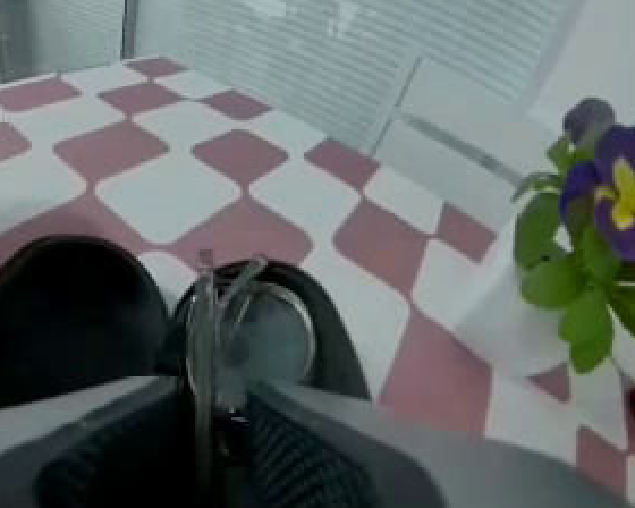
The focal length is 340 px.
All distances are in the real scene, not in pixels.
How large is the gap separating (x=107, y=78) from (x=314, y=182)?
0.265 m

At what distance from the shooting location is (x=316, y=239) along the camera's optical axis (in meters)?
0.237

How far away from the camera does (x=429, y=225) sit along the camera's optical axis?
1.010 feet

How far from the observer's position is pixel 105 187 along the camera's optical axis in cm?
19.2

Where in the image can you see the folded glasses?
(255, 314)

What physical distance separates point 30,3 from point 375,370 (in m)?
1.879

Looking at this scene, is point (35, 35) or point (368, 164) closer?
point (368, 164)

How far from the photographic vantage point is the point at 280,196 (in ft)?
0.841

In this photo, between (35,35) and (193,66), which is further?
(35,35)

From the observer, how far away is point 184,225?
0.198 metres

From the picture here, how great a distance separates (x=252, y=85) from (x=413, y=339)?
0.799 m

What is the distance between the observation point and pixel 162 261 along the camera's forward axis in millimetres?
172

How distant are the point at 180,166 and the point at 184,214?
0.055 m

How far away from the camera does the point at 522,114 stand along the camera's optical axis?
59.3cm

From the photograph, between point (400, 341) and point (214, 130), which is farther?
point (214, 130)

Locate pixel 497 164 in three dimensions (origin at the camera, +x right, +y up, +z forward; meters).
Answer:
(0.355, 0.163, 0.653)

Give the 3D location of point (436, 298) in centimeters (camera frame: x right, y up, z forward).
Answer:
(8.2, -3.0, 24.2)

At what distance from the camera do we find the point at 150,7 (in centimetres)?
77.7
